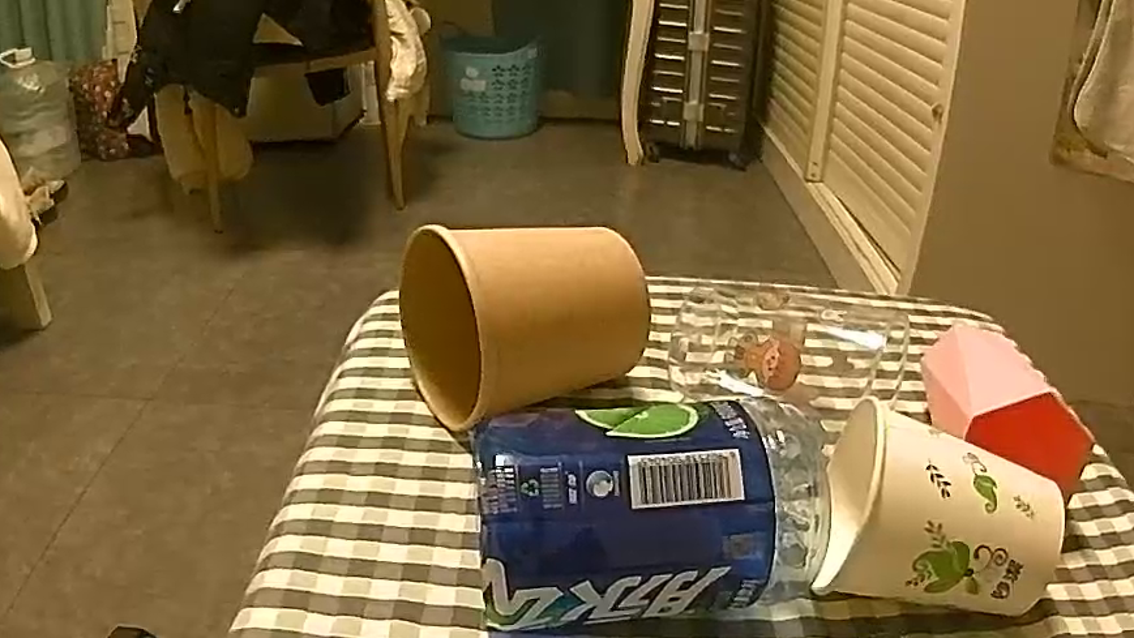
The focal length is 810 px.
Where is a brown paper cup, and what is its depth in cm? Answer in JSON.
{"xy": [517, 320], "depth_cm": 31.2}
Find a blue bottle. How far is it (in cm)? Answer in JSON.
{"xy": [611, 514], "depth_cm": 22.8}
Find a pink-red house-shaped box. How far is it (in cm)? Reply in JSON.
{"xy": [988, 395], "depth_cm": 27.6}
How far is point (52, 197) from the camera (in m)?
2.029
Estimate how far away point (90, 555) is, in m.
0.962
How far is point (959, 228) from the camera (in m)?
1.104
